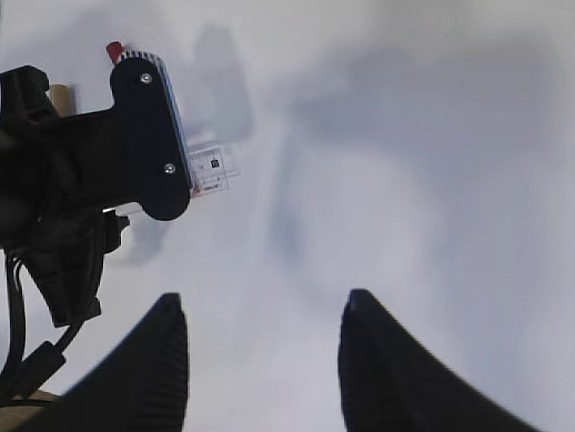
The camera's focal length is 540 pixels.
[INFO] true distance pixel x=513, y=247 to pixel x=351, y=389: 11.3 in
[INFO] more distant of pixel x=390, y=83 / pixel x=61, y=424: pixel x=390, y=83
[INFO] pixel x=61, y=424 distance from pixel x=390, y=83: 13.4 in
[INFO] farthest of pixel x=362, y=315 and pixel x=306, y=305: pixel x=306, y=305
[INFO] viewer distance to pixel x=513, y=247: 14.3 in
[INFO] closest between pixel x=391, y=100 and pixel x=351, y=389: pixel x=351, y=389
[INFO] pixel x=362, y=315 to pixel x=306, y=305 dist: 11.1 in
